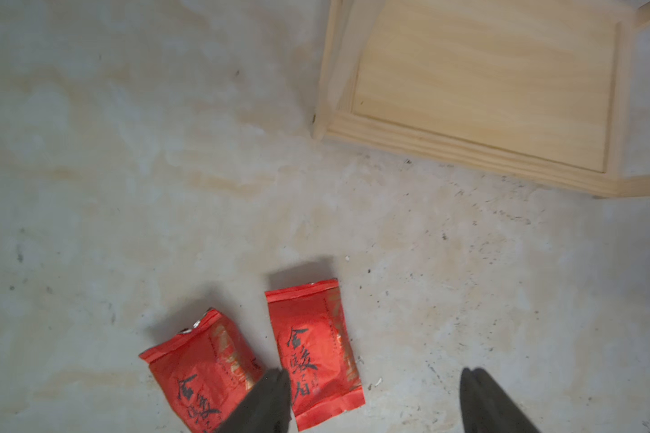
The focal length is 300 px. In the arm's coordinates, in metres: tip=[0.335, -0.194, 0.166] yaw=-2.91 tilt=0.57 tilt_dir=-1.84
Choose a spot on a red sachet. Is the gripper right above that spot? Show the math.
Red sachet: at (307, 314)
Where the gripper would land: (312, 280)
Error right in the image ~ -0.004 m
Error up in the image ~ -0.023 m
Image right, in the arm's axes = (cos(yaw), sin(yaw)) = (cos(-2.91), sin(-2.91)) = (-0.973, -0.230)
Image up, in the arm's axes = (-sin(yaw), cos(yaw)) = (0.230, -0.973)
Move = error right * image right + error up * image up = -0.004 * (-0.973, -0.230) + (-0.023) * (0.230, -0.973) = (-0.001, 0.023) m
New position = tip + move = (0.335, -0.194) + (-0.001, 0.023) = (0.334, -0.171) m
Distance to move = sqrt((-0.001)**2 + 0.023**2) = 0.023 m
Lined up (within 0.02 m)? 0.023 >= 0.02, so no
